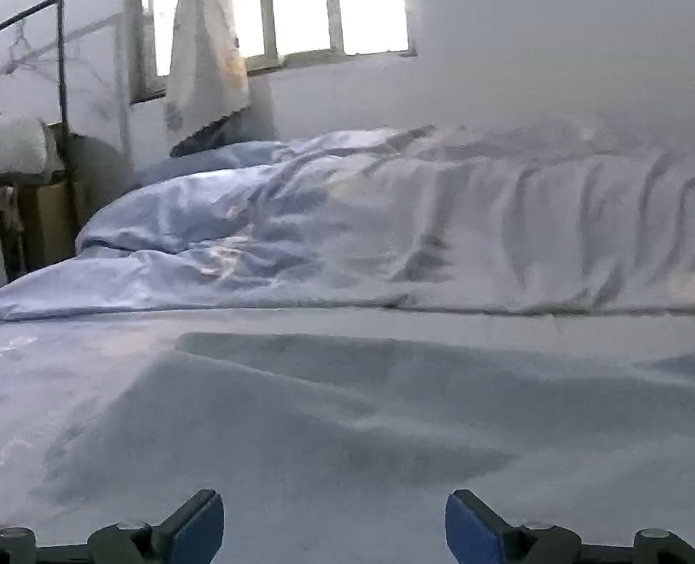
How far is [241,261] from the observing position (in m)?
0.964

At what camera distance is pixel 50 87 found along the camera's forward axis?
1660 mm

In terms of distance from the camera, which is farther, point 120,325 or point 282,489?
point 120,325

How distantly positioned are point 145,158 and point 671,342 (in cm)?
160.3

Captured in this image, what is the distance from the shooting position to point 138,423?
1.090 feet

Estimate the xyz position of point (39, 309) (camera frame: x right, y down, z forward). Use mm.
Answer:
(-577, 31, 894)

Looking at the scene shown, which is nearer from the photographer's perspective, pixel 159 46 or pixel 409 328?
pixel 409 328

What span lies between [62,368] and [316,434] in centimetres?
43.6

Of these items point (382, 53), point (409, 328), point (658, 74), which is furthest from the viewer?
point (382, 53)

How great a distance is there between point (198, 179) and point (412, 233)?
0.592 m

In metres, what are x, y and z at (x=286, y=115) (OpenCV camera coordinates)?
(-0.173, -0.495, 1.524)

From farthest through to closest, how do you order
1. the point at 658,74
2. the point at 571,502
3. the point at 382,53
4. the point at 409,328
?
the point at 382,53 → the point at 658,74 → the point at 409,328 → the point at 571,502

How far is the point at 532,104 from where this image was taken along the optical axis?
4.308 ft

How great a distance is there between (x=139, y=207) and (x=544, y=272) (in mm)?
937

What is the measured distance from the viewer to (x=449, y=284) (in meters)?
0.800

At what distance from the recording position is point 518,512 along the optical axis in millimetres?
241

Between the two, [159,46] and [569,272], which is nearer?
[569,272]

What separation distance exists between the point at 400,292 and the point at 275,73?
3.414 feet

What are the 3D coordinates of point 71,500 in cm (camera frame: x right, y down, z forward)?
(-17.7, 13.3, 28.9)

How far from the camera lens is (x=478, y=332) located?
2.035ft

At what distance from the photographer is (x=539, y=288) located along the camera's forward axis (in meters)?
0.753

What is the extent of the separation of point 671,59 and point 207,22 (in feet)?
4.186

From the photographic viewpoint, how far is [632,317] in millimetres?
645
